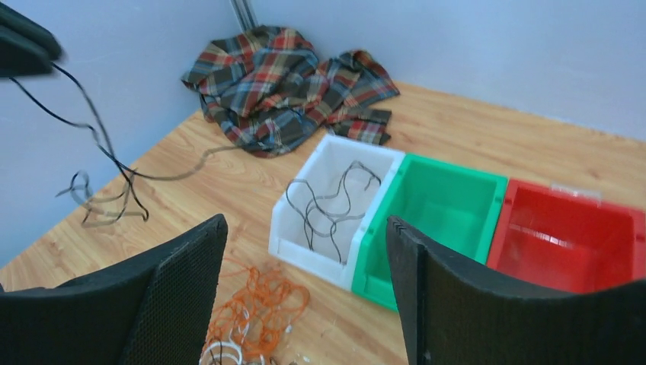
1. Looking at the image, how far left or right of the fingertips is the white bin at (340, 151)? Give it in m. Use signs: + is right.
+0.034
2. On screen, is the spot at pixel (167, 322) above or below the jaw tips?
below
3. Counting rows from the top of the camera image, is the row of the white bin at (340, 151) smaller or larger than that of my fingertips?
smaller
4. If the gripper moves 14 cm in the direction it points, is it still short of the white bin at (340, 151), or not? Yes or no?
yes
